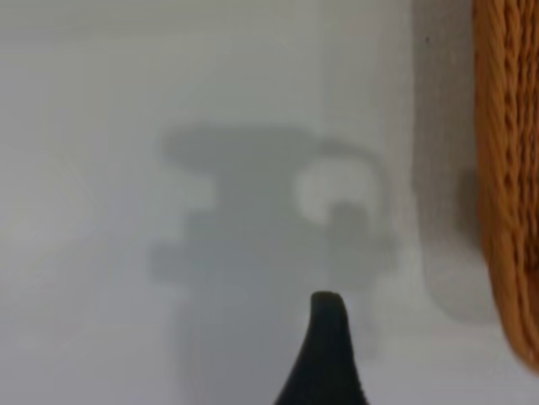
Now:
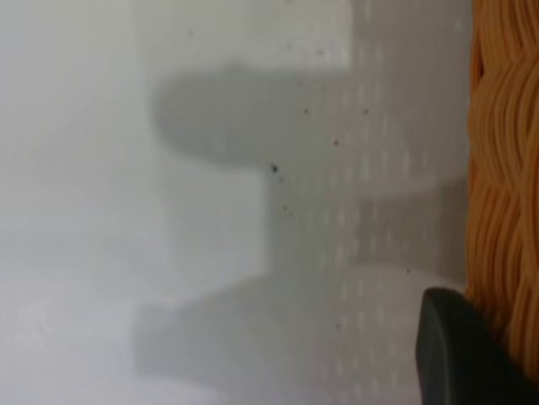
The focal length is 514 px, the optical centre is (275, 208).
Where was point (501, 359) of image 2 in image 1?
on the gripper
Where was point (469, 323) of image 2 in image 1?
on the gripper
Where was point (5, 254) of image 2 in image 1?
[273, 53]
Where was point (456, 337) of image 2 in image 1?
on the gripper
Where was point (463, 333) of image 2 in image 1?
on the gripper
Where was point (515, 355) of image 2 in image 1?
on the gripper
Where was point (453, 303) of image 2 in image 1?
on the gripper
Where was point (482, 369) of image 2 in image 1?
on the gripper
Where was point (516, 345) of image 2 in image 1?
on the gripper
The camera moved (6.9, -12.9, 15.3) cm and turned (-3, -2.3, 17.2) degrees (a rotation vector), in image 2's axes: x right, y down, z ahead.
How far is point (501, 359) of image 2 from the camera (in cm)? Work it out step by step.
Same point in image 1: it moves with the camera, so can't triangulate
Depth by eye ~ 9.4 cm
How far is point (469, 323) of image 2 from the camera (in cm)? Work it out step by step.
Same point in image 1: it moves with the camera, so can't triangulate
Depth by eye ~ 10.7 cm
